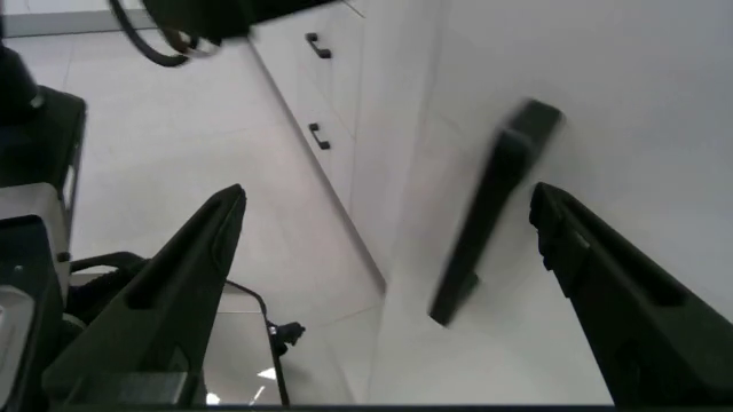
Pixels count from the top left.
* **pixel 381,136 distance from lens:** 73 centimetres.
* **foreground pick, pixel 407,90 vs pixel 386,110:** Pixel 407,90.
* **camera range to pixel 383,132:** 72 centimetres.
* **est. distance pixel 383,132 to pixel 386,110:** 5 centimetres.
